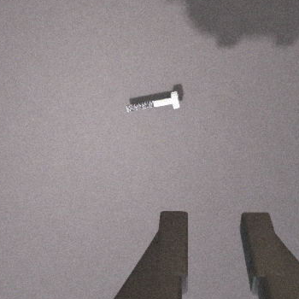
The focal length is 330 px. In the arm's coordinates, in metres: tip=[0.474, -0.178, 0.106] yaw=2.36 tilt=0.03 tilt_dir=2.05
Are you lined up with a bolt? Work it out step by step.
Bolt: pixel (156, 102)
Spot straight below the gripper: (199, 108)
Gap right in the image ≈ -0.025 m
Gap up in the image ≈ 0.006 m
Image right, in the arm's axes = (cos(yaw), sin(yaw)) = (cos(2.36), sin(2.36)) = (-0.710, 0.704)
Image up, in the arm's axes = (-sin(yaw), cos(yaw)) = (-0.704, -0.710)
Move = gap right · image right + gap up · image up = -0.025 · (-0.710, 0.704) + 0.006 · (-0.704, -0.710) = (0.014, -0.022) m
New position = tip + move = (0.474, -0.178) + (0.014, -0.022) = (0.488, -0.200) m
Distance to move = √(0.014² + (-0.022)²) = 0.026 m
Lined up (within 0.02 m)? 0.026 ≥ 0.02, so no
